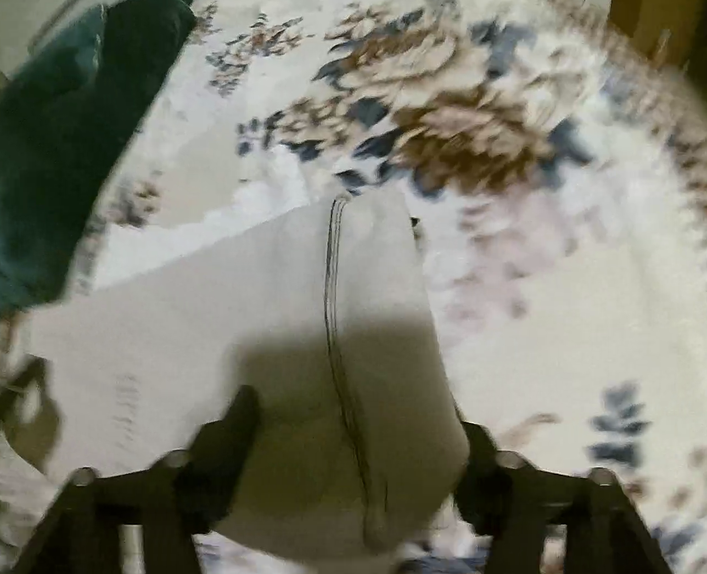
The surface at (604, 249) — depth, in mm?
147 mm
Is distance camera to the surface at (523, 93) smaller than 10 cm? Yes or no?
no
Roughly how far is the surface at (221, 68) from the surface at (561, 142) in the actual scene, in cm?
35.3 cm
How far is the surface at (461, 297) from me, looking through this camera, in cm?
16.3 cm
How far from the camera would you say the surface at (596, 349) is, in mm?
135 mm
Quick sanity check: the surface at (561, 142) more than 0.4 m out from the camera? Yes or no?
no
